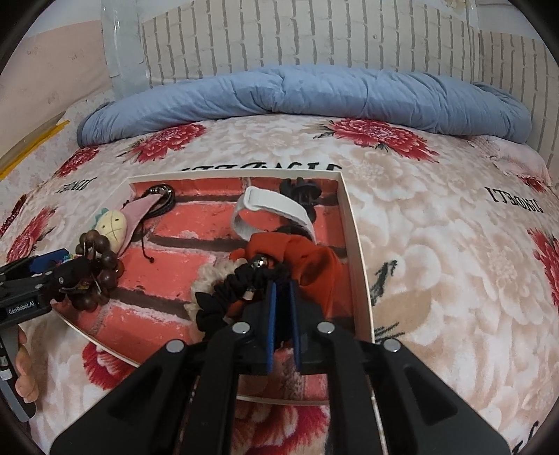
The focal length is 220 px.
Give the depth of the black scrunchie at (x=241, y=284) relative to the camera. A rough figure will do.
approximately 5 inches
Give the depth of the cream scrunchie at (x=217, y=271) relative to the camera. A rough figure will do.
approximately 5 inches
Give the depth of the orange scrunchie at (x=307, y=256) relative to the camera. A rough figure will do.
approximately 5 inches
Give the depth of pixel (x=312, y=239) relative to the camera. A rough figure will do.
approximately 7 inches
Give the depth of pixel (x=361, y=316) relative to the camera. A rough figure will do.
approximately 5 inches
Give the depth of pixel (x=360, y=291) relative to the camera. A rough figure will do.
approximately 6 inches
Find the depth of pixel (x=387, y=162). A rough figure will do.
approximately 12 inches
